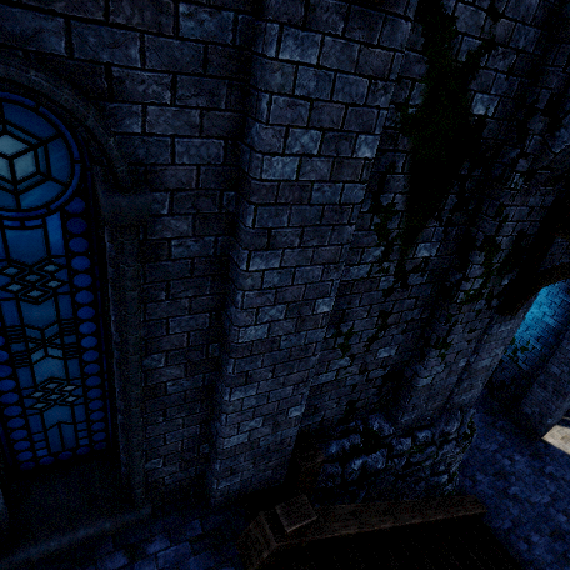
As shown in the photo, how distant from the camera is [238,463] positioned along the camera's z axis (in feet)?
15.1

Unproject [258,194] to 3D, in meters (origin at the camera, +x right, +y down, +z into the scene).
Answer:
(-0.19, -0.64, 2.85)

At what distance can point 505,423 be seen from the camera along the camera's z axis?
11144mm

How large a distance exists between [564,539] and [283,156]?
10508 mm

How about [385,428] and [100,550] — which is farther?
[385,428]

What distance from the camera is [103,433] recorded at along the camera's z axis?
4.42 m

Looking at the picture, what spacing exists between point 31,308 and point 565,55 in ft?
16.9

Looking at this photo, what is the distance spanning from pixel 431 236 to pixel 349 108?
7.08 ft

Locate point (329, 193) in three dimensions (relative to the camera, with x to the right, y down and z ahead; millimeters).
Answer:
(353, -718, 3122)

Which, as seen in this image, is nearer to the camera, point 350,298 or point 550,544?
point 350,298

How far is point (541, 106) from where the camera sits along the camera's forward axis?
377 centimetres

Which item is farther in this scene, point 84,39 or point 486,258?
point 486,258

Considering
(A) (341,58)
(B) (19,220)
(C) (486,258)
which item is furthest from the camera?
(C) (486,258)

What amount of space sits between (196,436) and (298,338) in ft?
5.61

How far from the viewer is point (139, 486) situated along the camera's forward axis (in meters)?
4.04

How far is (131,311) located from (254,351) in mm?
1222

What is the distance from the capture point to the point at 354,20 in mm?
2489

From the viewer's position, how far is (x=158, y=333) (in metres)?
3.47

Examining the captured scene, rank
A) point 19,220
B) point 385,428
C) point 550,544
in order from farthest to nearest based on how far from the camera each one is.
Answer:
point 550,544
point 385,428
point 19,220

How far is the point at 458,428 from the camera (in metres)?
6.81

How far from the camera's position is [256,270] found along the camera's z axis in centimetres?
322

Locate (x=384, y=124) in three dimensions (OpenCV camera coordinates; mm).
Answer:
(845, -1356, 3356)

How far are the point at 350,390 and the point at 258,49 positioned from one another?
4273mm
